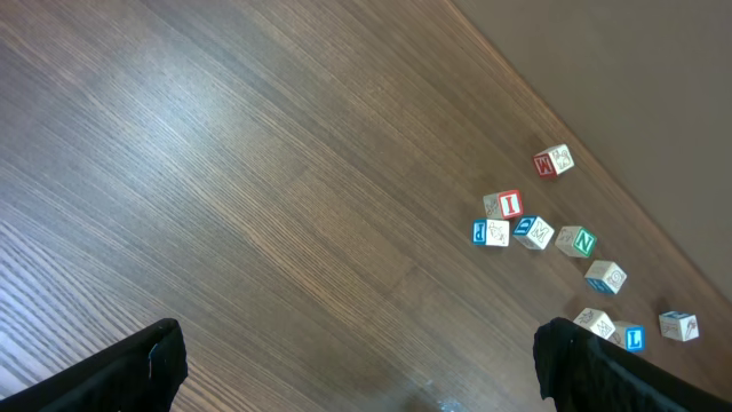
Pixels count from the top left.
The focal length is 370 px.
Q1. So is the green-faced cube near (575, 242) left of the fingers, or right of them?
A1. Right, judging by the image.

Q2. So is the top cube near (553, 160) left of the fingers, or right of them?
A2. Right, judging by the image.

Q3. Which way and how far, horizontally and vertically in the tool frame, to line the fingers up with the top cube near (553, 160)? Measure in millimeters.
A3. To center the top cube near (553, 160) on the tool axis, the gripper moves 230 mm to the right and 78 mm down.

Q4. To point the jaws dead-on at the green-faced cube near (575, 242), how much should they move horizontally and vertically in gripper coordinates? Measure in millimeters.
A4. You'd move 259 mm to the right and 169 mm down.

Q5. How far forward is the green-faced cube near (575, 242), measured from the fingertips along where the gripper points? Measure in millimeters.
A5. Still 324 mm.

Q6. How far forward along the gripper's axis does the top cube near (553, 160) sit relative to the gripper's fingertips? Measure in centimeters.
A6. Estimated 36.8 cm.

